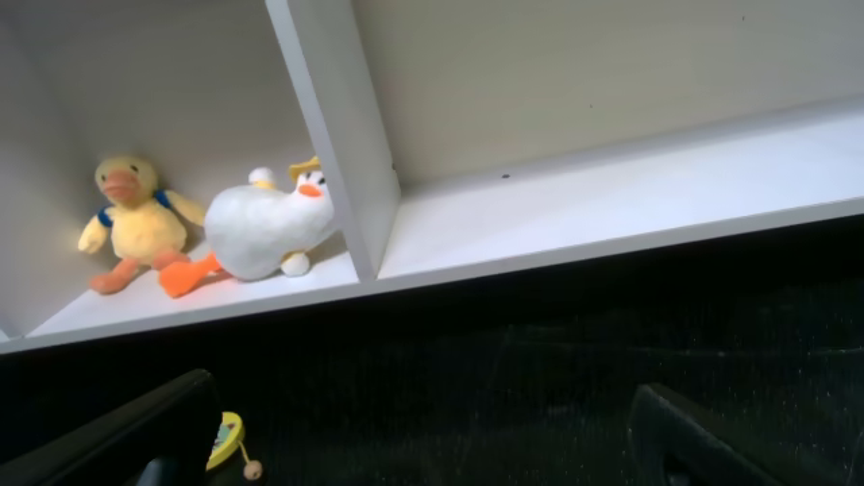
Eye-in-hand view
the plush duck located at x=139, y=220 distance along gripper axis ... 12 inches
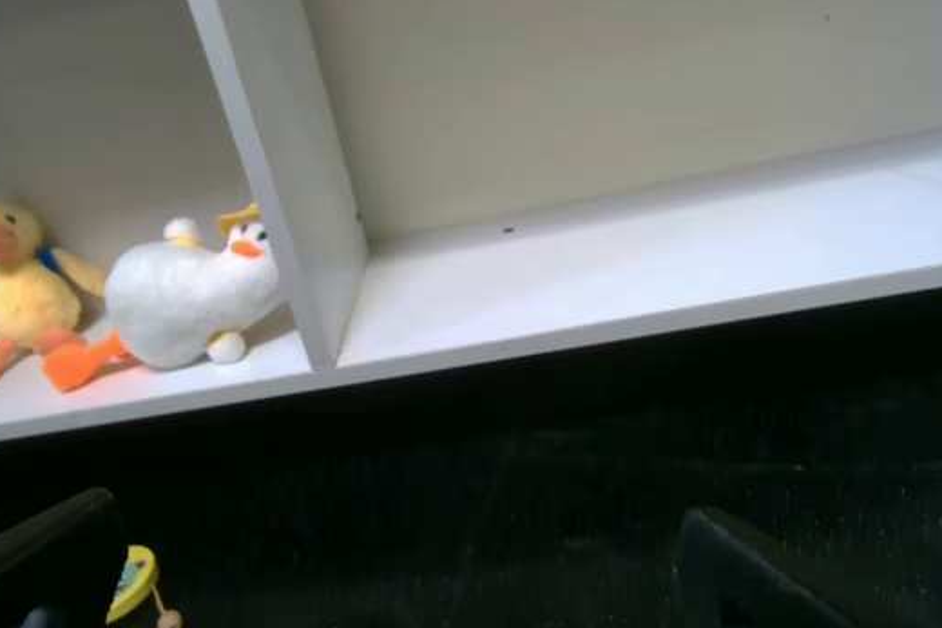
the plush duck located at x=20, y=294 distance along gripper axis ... 12 inches
